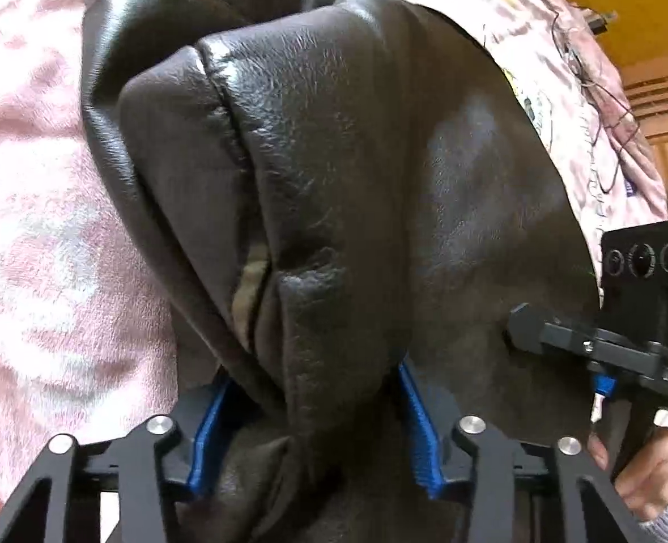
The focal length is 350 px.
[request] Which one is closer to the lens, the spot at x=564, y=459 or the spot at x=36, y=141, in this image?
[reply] The spot at x=564, y=459
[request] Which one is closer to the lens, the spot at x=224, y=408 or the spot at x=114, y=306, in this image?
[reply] The spot at x=224, y=408
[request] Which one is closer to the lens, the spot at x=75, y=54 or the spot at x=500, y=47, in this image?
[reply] The spot at x=75, y=54
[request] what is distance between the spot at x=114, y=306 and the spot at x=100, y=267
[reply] Approximately 19 mm
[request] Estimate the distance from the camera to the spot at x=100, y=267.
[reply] Approximately 135 mm
